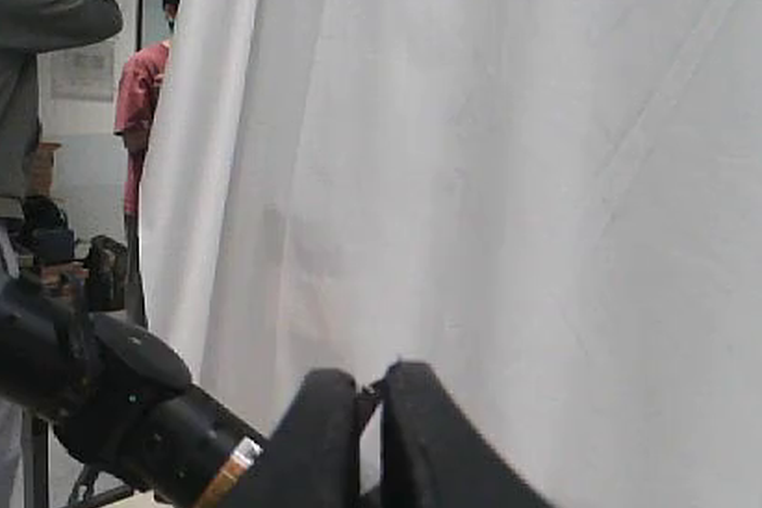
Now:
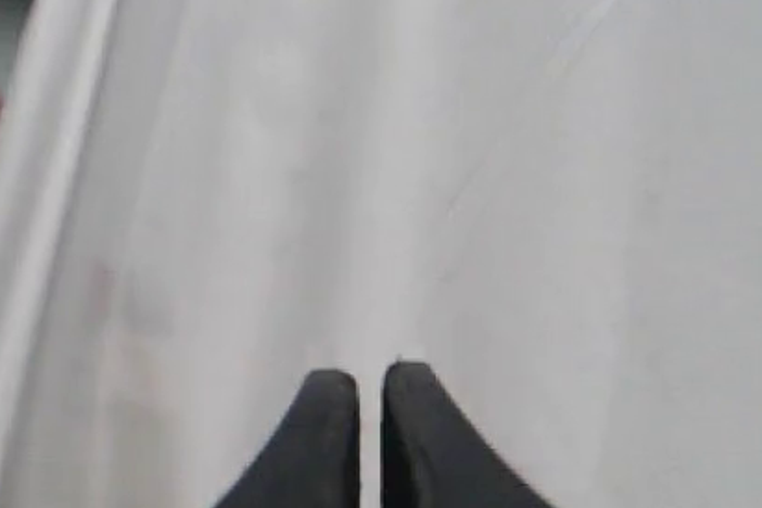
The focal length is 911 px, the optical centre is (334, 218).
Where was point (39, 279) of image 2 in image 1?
[215, 225]
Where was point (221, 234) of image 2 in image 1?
[382, 173]
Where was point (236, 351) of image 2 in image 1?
[404, 286]
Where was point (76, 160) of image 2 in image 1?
[240, 110]
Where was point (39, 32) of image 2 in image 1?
out of view
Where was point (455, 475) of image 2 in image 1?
on the gripper
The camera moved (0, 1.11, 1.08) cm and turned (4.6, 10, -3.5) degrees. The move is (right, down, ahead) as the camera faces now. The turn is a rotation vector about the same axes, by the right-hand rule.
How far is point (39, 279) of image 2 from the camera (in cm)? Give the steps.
Same point in image 1: (215, 225)
Lens distortion: small
With the camera's turn undone = (215, 225) rotated by (-4.6, -10, 3.5) degrees = (45, 288)
Parallax in y = 288 - 279 = 9 px, too small to triangulate
Depth by eye ≈ 96.7 cm
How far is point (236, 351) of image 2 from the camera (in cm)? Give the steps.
Same point in image 1: (404, 286)
Lens distortion: small
With the camera's turn undone = (404, 286) rotated by (-4.6, -10, 3.5) degrees = (238, 360)
Parallax in y = 360 - 351 = 9 px, too small to triangulate
Depth by eye ≈ 90.0 cm
